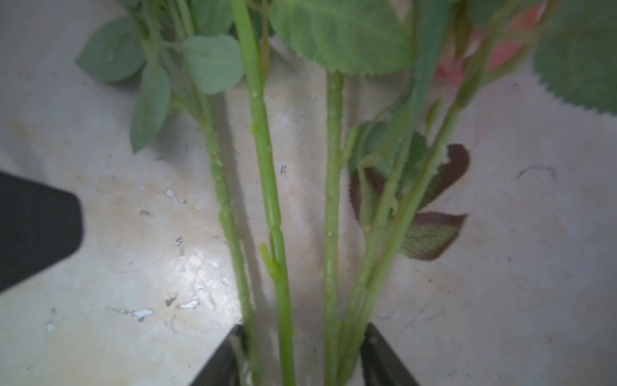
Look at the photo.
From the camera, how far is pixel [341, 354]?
About 3.5 inches from the camera.

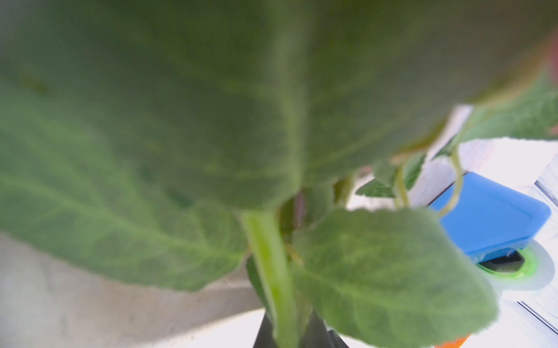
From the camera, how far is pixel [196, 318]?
About 2.7 inches from the camera.

